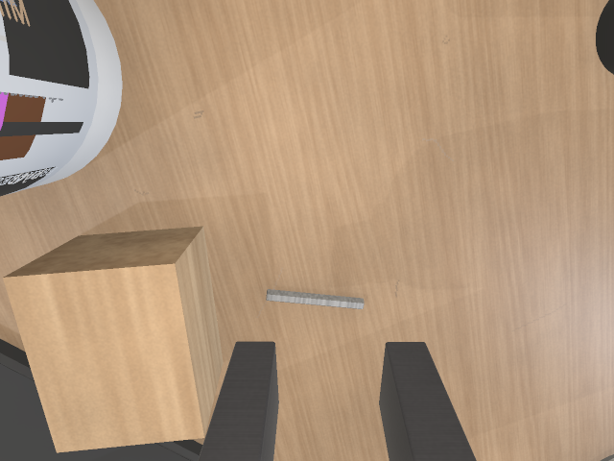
Find the depth of the driver bit.
a: 0.127 meters
b: 0.205 meters
a
In the wrist camera image, does the gripper need to move up or down to point straight at the phone?
a: down
b: up
a
if the hand moves 0.02 meters straight ahead, does it still fall short of the block
a: Yes
b: No
b
How far do you have to raise or lower the gripper, in its own frame, to point straight at the block, in m?
0.004 meters up
distance camera pixel <570, 229>
a: 0.080 meters
b: 0.129 meters
b
Which way is pixel <364, 140> from the fingertips, left or right, and how far, in m?
0.012 meters right
